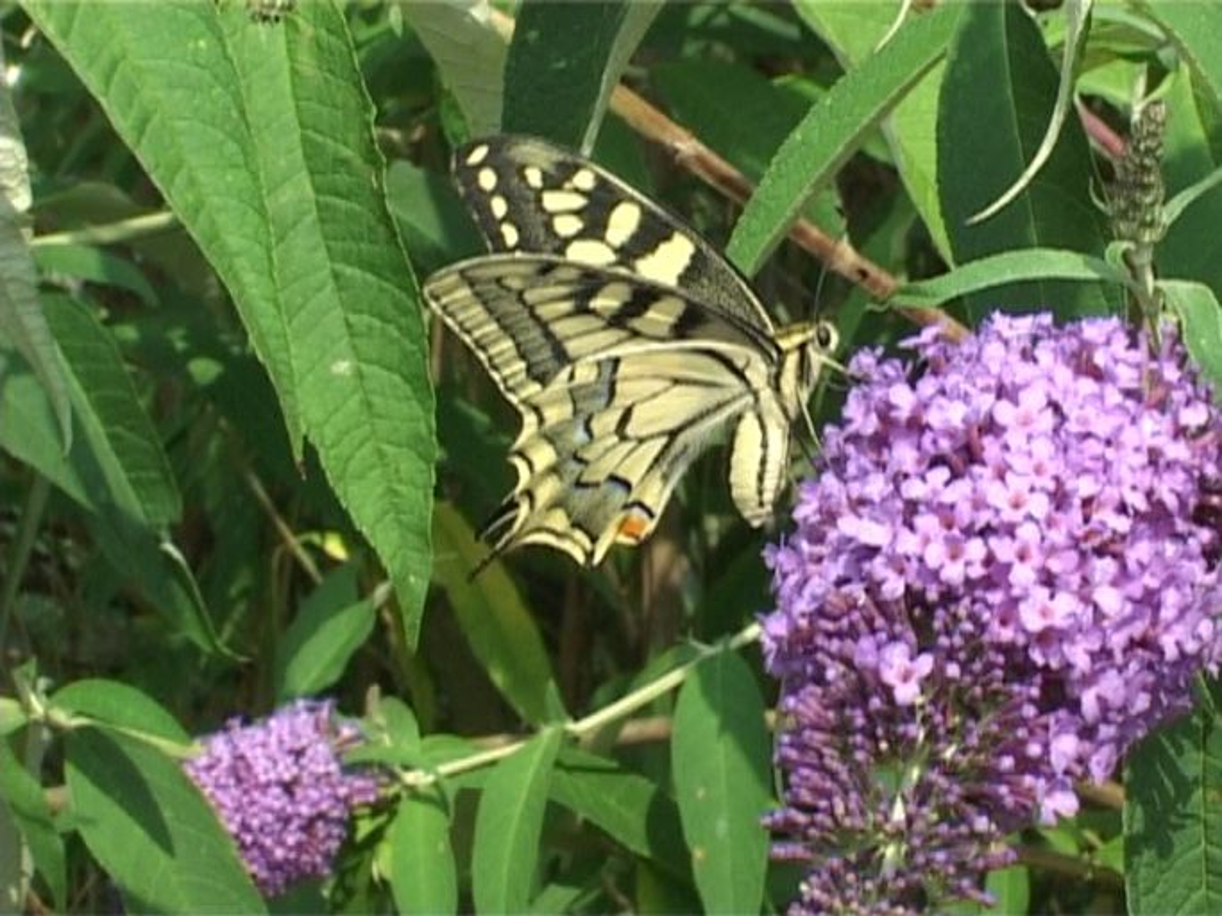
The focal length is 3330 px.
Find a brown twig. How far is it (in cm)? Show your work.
Position in the image: (743, 188)
Endpoints: (611, 99), (961, 335)
Size in the image = √((961 − 611)² + (335 − 99)²) = 422 px
True size ≈ 5.1 cm
Distance from the camera = focal length × true size / size in the image = 3330 × 5.1 / 422 = 40.2 cm
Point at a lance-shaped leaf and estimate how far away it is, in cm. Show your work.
Position in the image: (113, 415)
Endpoints: (59, 296), (161, 525)
Size in the image = √((161 − 59)² + (525 − 296)²) = 251 px
True size ≈ 3.2 cm
Distance from the camera = focal length × true size / size in the image = 3330 × 3.2 / 251 = 42.5 cm
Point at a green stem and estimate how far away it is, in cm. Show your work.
Position in the image: (591, 720)
Endpoints: (412, 788), (759, 634)
Size in the image = √((759 − 412)² + (788 − 634)²) = 380 px
True size ≈ 5.0 cm
Distance from the camera = focal length × true size / size in the image = 3330 × 5.0 / 380 = 43.8 cm
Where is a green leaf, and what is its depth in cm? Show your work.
Position in the image: (1008, 274)
Endpoints: (890, 299), (1128, 274)
Size in the image = √((1128 − 890)² + (299 − 274)²) = 239 px
True size ≈ 2.4 cm
Distance from the camera = focal length × true size / size in the image = 3330 × 2.4 / 239 = 33.4 cm
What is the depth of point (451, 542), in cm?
48.7
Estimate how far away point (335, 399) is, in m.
0.330
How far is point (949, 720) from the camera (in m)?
0.342
